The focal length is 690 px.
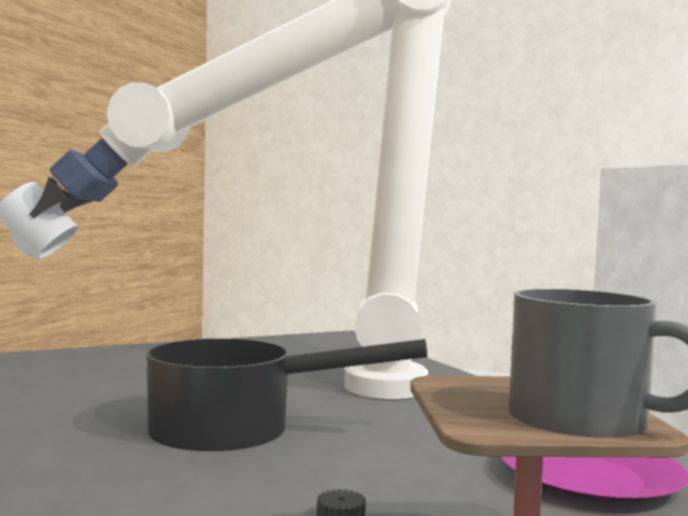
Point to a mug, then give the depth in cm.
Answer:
[37,226], 102.3 cm

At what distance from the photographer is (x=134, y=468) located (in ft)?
2.336

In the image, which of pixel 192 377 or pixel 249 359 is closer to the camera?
pixel 192 377

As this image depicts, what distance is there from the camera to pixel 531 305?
441 mm

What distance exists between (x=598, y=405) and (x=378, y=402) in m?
0.579

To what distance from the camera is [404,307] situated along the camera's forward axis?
986 millimetres

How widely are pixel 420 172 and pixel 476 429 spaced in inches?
23.98

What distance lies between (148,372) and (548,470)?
0.456 metres

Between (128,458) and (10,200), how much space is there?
1.595 ft

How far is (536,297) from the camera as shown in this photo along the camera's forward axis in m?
0.498

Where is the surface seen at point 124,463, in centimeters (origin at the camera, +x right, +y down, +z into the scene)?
(-23.0, 21.5, 72.3)

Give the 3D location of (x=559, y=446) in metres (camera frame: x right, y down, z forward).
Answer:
(0.127, 0.111, 0.409)

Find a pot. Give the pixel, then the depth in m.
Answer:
(238, 392), 0.766 m

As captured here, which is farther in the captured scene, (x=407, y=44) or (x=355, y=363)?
(x=407, y=44)

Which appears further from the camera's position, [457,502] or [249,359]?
[249,359]

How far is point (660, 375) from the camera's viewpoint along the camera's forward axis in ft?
6.122

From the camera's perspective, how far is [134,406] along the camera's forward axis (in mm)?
923

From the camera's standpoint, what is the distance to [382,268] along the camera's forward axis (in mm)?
1003

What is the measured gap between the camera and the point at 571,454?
0.410m
